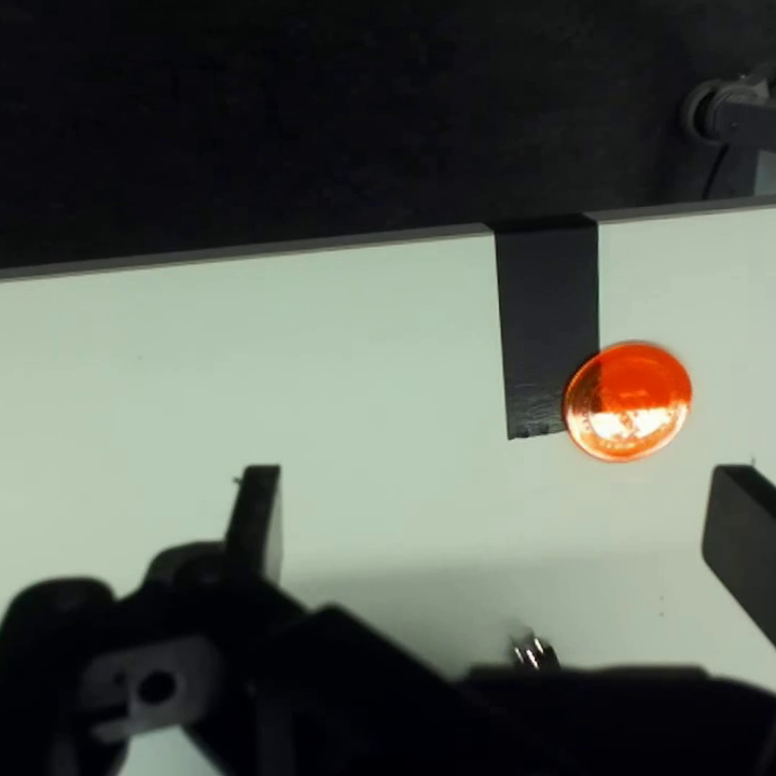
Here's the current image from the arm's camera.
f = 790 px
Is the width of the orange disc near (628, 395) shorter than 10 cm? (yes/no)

yes

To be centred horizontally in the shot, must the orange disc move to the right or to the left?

left

